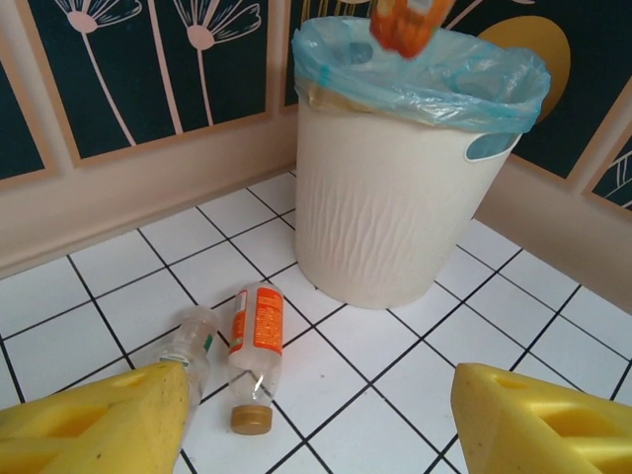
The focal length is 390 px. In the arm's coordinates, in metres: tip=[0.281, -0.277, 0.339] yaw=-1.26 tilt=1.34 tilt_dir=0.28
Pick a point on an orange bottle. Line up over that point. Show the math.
Orange bottle: pixel (405, 25)
Going straight down, the gripper lands: below the image
Offset right in the image ≈ 0.076 m
Offset up in the image ≈ 0.339 m
Image right, in the arm's axes = (cos(yaw), sin(yaw)) = (cos(-1.26), sin(-1.26)) = (0.306, -0.952)
Image up, in the arm's axes = (-sin(yaw), cos(yaw)) = (0.952, 0.306)
Move = offset right × image right + offset up × image up = 0.076 × (0.306, -0.952) + 0.339 × (0.952, 0.306) = (0.346, 0.031) m
Target = tip + move = (0.281, -0.277) + (0.346, 0.031) = (0.627, -0.246) m
Distance to move = √(0.346² + 0.031²) = 0.347 m
Lined up already (within 0.02 m)? 0.347 ≥ 0.02, so no
